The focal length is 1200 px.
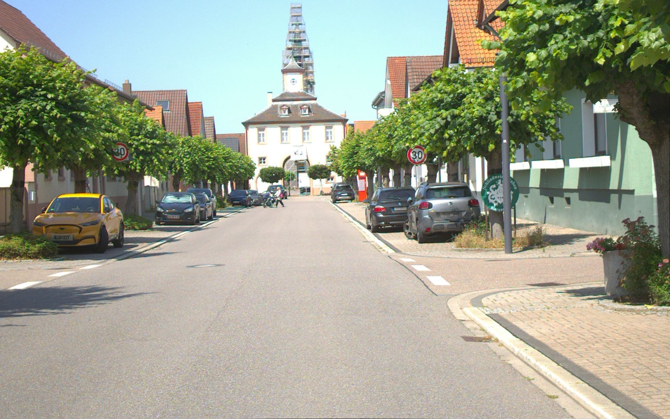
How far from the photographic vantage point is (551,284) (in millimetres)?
18706

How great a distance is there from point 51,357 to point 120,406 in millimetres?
3009

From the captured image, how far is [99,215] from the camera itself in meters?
32.1

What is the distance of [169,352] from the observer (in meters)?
11.2

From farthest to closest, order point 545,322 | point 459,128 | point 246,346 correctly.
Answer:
1. point 459,128
2. point 545,322
3. point 246,346

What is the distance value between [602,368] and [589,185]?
78.8 ft

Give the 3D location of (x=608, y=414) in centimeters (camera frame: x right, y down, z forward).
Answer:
(184, 139, 800)

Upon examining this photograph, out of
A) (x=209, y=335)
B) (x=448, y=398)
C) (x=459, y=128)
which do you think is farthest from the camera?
(x=459, y=128)

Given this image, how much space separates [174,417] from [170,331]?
4.95 metres

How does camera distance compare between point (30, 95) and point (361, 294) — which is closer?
point (361, 294)

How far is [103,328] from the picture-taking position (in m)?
13.4

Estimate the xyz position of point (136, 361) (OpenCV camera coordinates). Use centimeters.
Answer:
(-173, 138, 1059)

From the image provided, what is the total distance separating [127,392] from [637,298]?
791cm

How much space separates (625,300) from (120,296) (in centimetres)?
716

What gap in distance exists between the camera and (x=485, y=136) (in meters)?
27.5

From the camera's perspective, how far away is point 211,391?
8.91 metres

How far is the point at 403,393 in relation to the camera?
8914 millimetres

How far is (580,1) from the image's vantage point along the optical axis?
13114mm

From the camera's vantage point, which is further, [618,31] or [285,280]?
[285,280]

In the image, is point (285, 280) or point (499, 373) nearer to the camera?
point (499, 373)

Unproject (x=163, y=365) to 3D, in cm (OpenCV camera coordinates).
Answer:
(-145, 136, 1022)

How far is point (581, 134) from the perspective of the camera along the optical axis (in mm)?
34253

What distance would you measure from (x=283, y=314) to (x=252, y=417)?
6603mm
